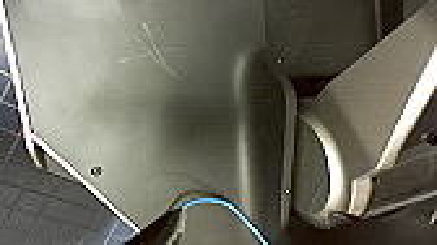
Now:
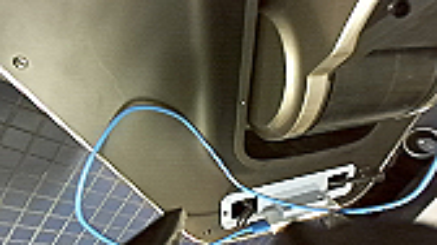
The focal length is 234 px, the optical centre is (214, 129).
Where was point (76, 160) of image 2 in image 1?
[110, 226]
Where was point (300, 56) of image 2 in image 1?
[343, 163]
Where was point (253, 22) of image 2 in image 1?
[293, 126]
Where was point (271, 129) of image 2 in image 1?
[317, 218]
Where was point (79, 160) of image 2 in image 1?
[113, 226]
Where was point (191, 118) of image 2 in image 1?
[236, 204]
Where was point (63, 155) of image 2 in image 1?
[98, 221]
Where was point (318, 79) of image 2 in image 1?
[362, 183]
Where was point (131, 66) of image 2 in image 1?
[185, 164]
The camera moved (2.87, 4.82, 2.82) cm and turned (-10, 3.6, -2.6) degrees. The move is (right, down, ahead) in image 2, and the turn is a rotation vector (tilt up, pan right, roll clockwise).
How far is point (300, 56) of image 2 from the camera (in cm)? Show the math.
Same point in image 1: (343, 163)
Lens distortion: small
With the camera's turn undone = (343, 163) rotated by (10, -3.6, 2.6) degrees = (322, 127)
Parallax in y = 127 - 56 = 71 px
Pixels from centre = 127 - 129 = -2 px
Depth = (focal length × move down - pixels from centre × move ahead) / parallax = (234 × 4.82 - (-2) × 2.82) / 71 = (1127.88 - (-5.64)) / 71 = 1133.52 / 71 = 16.0 cm
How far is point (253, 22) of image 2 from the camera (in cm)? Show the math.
Same point in image 1: (293, 126)
Lens distortion: small
With the camera's turn undone = (293, 126) rotated by (10, -3.6, 2.6) degrees = (279, 88)
Parallax in y = 88 - 22 = 66 px
Pixels from centre = 88 - 129 = -41 px
Depth = (focal length × move down - pixels from centre × move ahead) / parallax = (234 × 4.82 - (-41) × 2.82) / 66 = (1127.88 - (-115.62)) / 66 = 1243.5 / 66 = 18.8 cm
